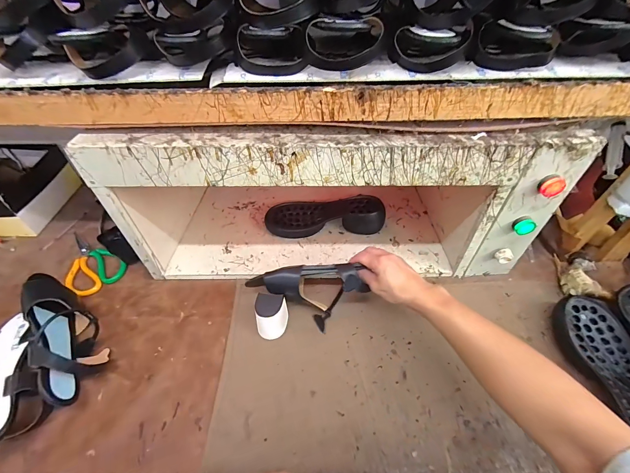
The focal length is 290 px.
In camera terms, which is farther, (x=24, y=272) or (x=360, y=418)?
(x=24, y=272)

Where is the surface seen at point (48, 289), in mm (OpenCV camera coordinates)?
(-439, 87, 487)

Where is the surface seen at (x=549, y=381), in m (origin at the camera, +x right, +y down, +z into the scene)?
(0.251, 0.155, 0.315)

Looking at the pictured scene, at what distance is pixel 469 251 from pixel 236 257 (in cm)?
43.3

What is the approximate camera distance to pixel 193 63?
0.387 meters

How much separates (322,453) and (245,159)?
0.388 m

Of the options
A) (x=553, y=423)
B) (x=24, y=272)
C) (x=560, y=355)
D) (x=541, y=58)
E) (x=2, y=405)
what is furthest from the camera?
(x=24, y=272)

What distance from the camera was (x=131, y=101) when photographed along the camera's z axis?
361 mm

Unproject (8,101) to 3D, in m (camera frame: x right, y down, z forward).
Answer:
(-0.385, -0.169, 0.371)

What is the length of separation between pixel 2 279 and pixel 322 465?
69.3 cm

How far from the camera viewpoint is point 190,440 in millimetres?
391

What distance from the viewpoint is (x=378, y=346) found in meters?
0.474

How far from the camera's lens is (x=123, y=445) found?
383 mm

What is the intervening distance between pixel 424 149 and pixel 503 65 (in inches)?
5.40

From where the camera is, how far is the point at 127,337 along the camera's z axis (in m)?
0.488

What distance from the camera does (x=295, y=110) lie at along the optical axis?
367 millimetres

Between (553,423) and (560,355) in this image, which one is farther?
(560,355)

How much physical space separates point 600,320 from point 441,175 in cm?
35.8

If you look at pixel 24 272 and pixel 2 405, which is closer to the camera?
pixel 2 405

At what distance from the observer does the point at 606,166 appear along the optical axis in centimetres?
54.8

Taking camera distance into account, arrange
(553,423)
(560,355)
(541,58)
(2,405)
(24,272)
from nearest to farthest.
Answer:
1. (553,423)
2. (541,58)
3. (2,405)
4. (560,355)
5. (24,272)

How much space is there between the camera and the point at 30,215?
64.4 cm

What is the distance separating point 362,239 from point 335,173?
0.823 feet
